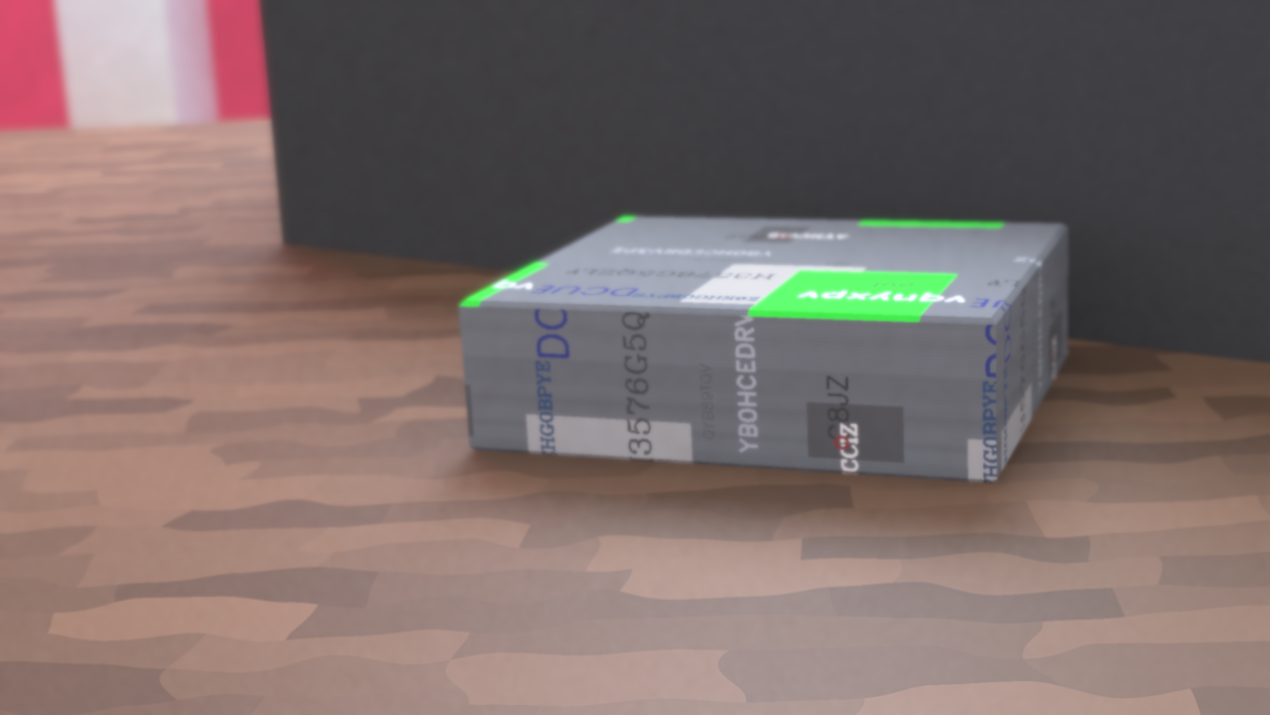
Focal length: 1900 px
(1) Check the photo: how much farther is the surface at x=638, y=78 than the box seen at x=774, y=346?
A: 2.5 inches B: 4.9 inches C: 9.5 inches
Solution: B: 4.9 inches
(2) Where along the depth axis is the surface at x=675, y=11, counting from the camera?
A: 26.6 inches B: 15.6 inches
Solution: B: 15.6 inches
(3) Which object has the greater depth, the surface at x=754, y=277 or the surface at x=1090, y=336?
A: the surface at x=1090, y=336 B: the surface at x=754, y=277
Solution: A: the surface at x=1090, y=336
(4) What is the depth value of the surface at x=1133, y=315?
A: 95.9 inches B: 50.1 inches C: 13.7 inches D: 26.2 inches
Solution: C: 13.7 inches
